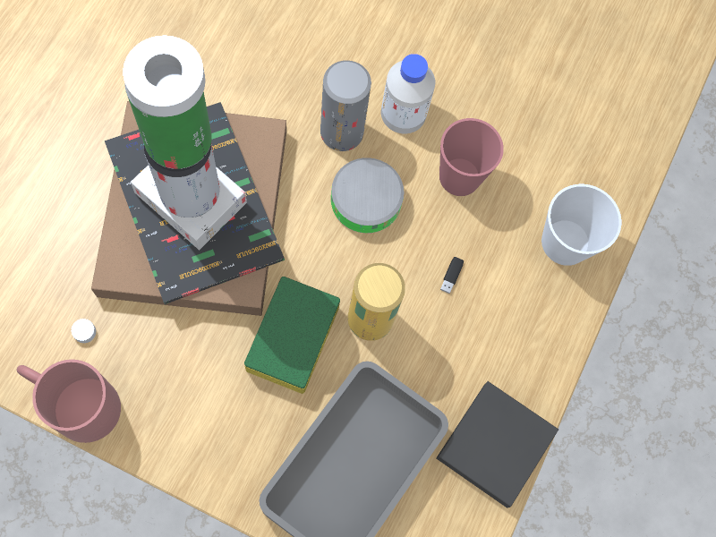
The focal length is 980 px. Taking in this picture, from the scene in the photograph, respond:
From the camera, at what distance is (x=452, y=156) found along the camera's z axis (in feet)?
3.89

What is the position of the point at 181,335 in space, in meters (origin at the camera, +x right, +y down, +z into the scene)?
(-0.201, 0.076, 1.115)

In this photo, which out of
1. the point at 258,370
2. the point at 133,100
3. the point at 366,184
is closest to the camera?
the point at 133,100

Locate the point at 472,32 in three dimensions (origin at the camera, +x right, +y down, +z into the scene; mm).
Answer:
(146, -302, 1256)

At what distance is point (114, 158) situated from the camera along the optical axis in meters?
1.13

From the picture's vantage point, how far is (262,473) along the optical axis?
3.523 ft

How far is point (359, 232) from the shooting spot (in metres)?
1.16

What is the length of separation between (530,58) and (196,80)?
1.833 ft

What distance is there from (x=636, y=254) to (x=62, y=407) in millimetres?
1160

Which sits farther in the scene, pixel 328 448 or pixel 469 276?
pixel 469 276

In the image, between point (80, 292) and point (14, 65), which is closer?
point (80, 292)

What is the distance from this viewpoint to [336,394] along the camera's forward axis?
1069mm

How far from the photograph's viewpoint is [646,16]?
1.28 metres

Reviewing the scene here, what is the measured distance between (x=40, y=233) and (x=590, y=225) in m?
0.64

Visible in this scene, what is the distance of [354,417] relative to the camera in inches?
43.13

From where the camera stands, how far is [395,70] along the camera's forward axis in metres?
1.13

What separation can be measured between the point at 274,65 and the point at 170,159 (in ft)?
1.10

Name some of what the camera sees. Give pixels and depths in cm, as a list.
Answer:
- tray (354, 458): 108.2 cm
- mug (74, 400): 108.1 cm
- can (375, 301): 100.1 cm
